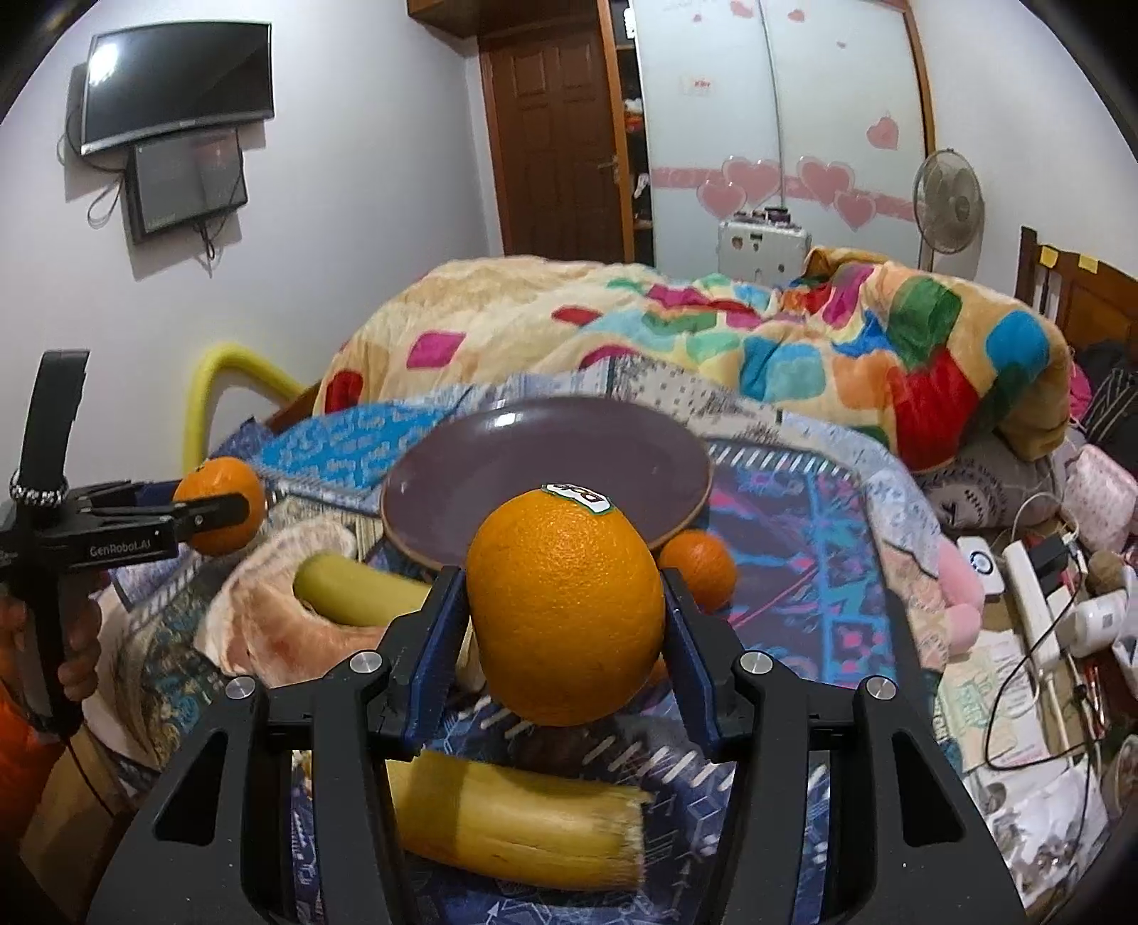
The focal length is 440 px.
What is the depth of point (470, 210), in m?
2.315
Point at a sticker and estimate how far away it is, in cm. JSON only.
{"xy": [575, 492], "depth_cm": 11.1}
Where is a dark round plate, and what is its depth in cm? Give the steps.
Position in the image: (626, 451)
Endpoints: (383, 493), (710, 463)
Size in pixels = √((710 - 383)² + (493 - 463)²) = 328 px
True size ≈ 19.2 cm
Depth = focal length · true size / size in pixels = 440 · 19.2 / 328 = 25.8 cm
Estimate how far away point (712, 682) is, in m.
0.068
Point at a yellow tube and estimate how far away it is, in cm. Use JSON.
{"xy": [235, 358], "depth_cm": 104.0}
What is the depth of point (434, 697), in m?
0.075
